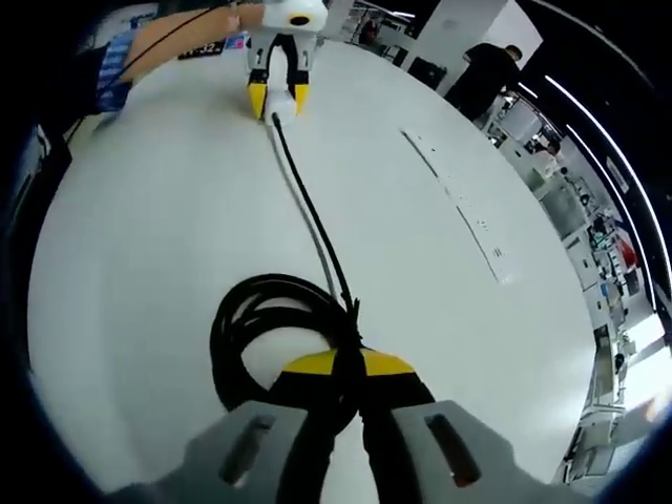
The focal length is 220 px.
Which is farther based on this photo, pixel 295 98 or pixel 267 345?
pixel 295 98

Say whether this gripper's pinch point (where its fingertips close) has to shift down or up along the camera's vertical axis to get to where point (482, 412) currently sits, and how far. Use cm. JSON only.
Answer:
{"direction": "down", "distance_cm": 9.4}

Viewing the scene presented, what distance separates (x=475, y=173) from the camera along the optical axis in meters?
0.380

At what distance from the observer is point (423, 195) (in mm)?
259

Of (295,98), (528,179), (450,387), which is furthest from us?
(528,179)

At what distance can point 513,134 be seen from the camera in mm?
1487

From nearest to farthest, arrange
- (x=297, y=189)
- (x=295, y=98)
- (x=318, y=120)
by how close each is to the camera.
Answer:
(x=297, y=189), (x=295, y=98), (x=318, y=120)

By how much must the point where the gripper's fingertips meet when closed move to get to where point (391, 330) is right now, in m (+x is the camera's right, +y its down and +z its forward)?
(0.022, 0.001, 0.029)

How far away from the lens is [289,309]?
0.139 meters

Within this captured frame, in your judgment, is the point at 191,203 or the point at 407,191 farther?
the point at 407,191

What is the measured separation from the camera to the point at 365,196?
0.219 meters

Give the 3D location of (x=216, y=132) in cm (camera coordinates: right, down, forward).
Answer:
(-15.3, -14.5, 20.1)

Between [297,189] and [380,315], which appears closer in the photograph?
[380,315]

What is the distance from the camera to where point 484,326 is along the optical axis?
19.0 centimetres

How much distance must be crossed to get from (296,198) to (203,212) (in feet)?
0.270

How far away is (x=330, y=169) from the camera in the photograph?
22.3cm

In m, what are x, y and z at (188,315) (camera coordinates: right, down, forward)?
(-0.101, 0.039, 0.113)

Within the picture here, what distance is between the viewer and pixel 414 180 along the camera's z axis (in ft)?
0.885

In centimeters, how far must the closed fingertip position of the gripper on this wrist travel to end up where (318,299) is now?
4.3

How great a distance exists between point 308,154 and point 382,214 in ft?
0.347

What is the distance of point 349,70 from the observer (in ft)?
1.742

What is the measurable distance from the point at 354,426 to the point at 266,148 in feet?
0.866

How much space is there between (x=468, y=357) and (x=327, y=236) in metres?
0.168

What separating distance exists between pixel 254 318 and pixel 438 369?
0.475ft

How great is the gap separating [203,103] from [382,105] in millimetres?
360

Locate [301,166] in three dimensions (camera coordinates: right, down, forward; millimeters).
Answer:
(-45, -91, 212)

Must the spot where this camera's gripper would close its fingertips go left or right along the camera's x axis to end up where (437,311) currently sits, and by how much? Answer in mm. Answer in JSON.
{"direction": "right", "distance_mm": 69}
